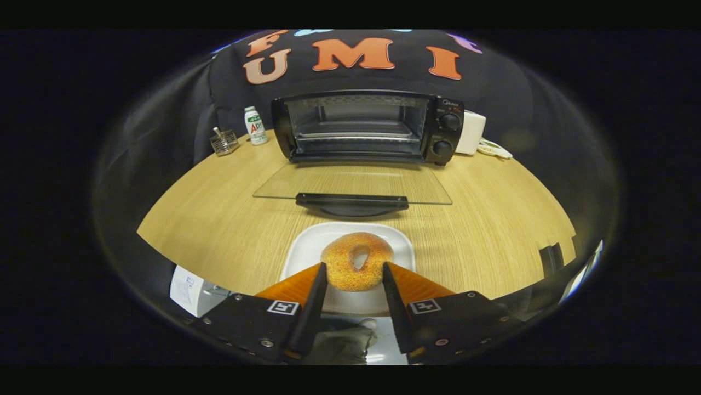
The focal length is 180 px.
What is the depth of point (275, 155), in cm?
45.6
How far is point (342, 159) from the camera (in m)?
0.356
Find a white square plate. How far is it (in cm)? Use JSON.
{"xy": [312, 241], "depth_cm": 20.8}
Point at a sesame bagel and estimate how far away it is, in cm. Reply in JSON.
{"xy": [350, 274], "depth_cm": 13.3}
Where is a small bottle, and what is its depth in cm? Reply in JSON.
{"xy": [255, 125], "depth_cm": 52.1}
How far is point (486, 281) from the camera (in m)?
0.149
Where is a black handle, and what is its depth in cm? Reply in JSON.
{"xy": [352, 203], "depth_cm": 22.1}
